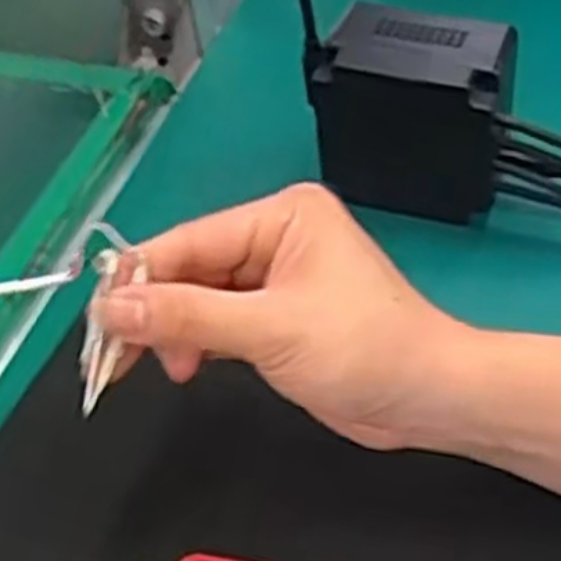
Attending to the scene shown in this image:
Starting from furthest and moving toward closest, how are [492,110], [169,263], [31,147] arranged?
[31,147]
[492,110]
[169,263]

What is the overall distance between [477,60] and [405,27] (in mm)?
38

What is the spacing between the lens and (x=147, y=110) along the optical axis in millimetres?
550

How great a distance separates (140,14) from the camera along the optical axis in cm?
56.9

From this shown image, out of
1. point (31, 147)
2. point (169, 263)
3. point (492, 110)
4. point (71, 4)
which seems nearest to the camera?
point (169, 263)

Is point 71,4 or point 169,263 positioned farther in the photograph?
point 71,4

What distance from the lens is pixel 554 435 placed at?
32.7 cm

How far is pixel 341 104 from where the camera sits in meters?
0.46

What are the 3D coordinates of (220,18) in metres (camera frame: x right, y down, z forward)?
(-0.031, -0.141, 0.586)

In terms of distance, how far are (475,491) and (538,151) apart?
0.15 m

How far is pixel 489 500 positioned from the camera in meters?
0.37

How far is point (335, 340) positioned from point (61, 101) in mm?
294

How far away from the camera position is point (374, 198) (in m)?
0.49

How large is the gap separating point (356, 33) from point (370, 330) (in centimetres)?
17.8

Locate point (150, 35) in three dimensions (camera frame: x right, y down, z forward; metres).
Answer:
(-0.068, -0.129, 0.576)

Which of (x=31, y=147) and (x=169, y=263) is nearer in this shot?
(x=169, y=263)

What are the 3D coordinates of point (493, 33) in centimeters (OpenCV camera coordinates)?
(9.0, -10.2, 44.1)

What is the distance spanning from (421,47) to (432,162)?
50 millimetres

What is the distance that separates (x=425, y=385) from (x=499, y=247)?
0.16 metres

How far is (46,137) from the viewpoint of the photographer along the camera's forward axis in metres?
0.56

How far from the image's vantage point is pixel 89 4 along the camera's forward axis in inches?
34.53

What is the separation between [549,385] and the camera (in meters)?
0.33

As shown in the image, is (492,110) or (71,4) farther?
(71,4)
